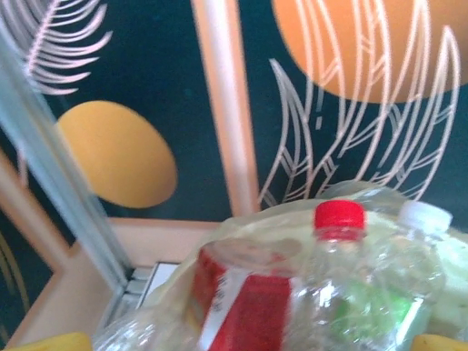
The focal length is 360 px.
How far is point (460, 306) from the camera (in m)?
0.273
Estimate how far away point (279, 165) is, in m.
0.456
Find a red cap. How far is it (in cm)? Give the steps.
Location: (333, 213)
Endpoints: (314, 214), (363, 215)
Size in pixels = sqrt((363 - 314)^2 + (215 - 214)^2) = 49 px
Actual size ≈ 2.9 cm
Depth = focal length * actual size / size in pixels = 360 * 2.9 / 49 = 21.3 cm
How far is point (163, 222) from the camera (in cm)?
57.4
